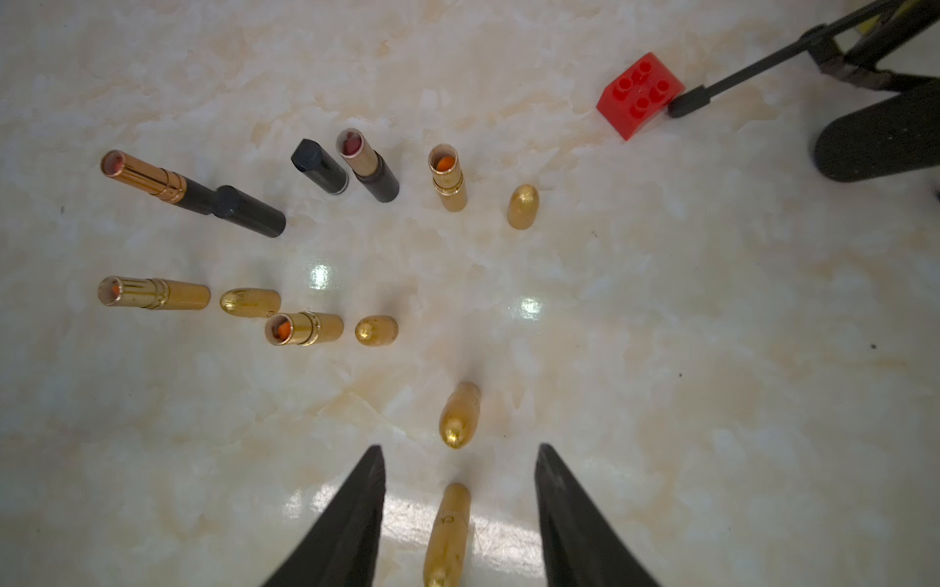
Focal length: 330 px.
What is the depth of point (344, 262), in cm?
24.2
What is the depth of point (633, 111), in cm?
21.5
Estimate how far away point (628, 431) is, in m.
0.208
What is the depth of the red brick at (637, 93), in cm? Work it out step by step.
True span ≈ 3.3 cm
Edges: (621, 74), (656, 115)
Apparent span = √((656 - 621)² + (115 - 74)²) = 54 px
Depth = focal length × true span / apparent span = 330 × 3.3 / 54 = 20.2 cm
